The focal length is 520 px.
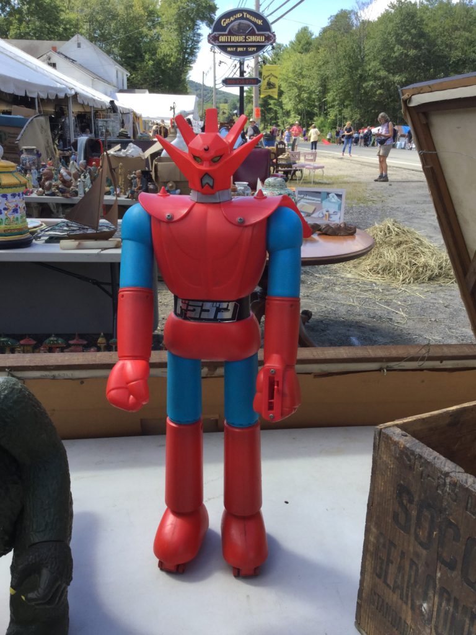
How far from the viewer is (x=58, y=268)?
3730 mm

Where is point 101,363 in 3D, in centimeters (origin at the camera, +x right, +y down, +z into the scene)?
(-56, 19, 211)

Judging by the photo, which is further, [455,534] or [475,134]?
[475,134]

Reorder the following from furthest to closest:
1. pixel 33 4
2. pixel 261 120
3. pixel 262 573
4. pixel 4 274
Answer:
pixel 261 120, pixel 33 4, pixel 4 274, pixel 262 573

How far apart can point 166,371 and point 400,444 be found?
1231 mm

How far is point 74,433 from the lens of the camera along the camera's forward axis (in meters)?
2.28

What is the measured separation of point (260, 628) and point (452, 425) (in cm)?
78

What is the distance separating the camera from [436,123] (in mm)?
1427

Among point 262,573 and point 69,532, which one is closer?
point 69,532

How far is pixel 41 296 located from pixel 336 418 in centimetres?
262

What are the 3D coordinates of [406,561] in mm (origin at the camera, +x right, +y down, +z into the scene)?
(373, 541, 1146)

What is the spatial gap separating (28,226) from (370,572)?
3.00m

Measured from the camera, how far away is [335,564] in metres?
1.68

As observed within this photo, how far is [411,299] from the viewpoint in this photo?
16.2 ft

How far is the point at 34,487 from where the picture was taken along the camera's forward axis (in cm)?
121

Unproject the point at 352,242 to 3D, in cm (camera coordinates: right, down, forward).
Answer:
(73, -48, 329)

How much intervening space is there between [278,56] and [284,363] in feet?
246

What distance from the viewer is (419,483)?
1.08 meters

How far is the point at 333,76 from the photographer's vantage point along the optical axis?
44469 millimetres

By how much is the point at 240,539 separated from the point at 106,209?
13.9ft

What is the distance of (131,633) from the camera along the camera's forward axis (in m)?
1.43

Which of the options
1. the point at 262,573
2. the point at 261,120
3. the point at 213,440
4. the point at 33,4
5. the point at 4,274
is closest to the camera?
the point at 262,573

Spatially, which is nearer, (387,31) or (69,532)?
(69,532)
